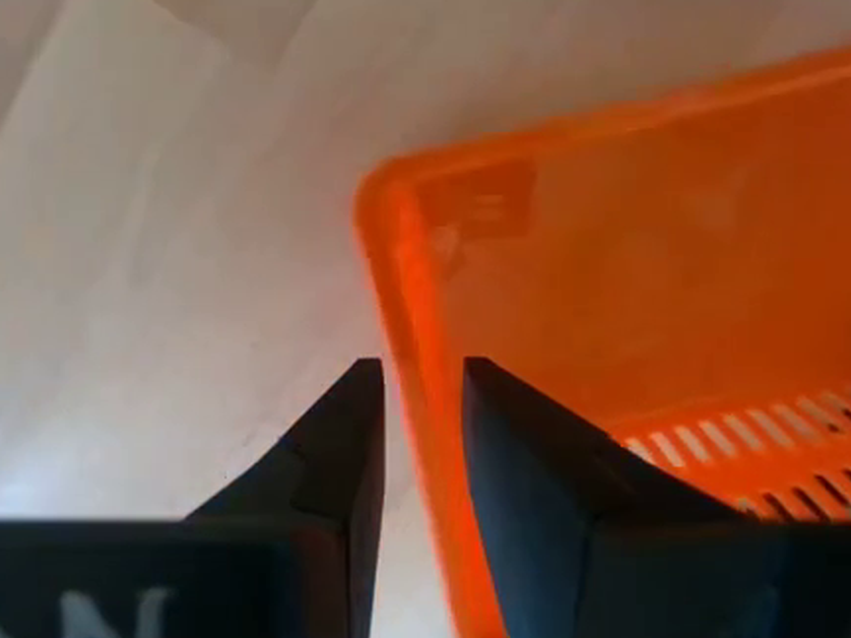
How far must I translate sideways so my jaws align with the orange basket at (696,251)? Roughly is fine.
Best guess: 8 cm right.

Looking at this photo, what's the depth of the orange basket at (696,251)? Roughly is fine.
Around 17 cm.

